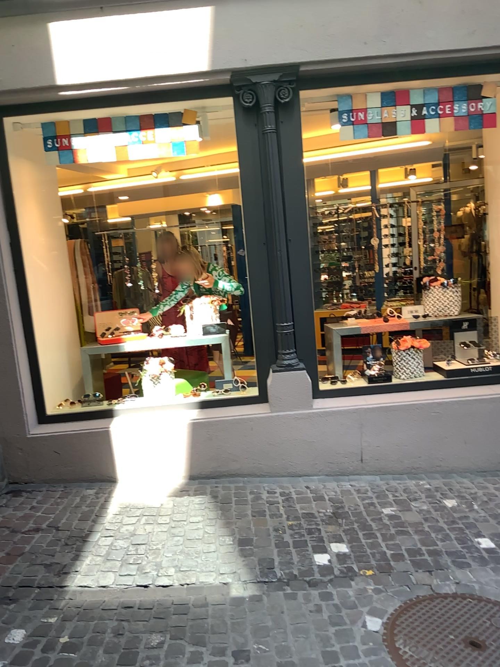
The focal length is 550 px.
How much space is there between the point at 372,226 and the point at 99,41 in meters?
2.40

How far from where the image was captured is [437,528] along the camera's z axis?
3.23m

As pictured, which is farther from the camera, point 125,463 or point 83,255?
point 83,255

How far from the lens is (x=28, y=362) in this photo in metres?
3.94

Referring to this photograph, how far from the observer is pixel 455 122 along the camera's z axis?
12.5ft

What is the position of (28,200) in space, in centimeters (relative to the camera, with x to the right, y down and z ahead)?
(-162, -95, 403)

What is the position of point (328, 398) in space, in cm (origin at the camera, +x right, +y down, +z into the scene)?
(56, 49, 403)

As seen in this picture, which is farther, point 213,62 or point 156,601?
point 213,62

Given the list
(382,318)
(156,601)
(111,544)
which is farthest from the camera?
(382,318)

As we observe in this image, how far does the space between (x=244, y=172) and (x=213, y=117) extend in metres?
0.47

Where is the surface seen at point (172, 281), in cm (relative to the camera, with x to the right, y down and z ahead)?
(-68, -43, 476)

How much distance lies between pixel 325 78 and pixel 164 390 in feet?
8.06

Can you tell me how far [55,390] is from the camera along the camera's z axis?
445cm

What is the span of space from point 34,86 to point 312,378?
8.91ft

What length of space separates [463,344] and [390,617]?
2.54m

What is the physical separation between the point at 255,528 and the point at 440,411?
5.26 ft

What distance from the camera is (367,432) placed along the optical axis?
13.0ft

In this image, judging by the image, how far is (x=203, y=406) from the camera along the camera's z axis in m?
4.07

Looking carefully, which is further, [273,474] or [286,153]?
[273,474]

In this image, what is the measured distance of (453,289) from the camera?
4.65 m

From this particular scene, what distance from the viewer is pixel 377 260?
454 centimetres

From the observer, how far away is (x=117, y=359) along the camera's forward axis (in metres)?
4.64

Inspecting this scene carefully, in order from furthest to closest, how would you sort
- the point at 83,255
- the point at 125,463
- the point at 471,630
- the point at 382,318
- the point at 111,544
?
the point at 83,255 > the point at 382,318 > the point at 125,463 > the point at 111,544 > the point at 471,630
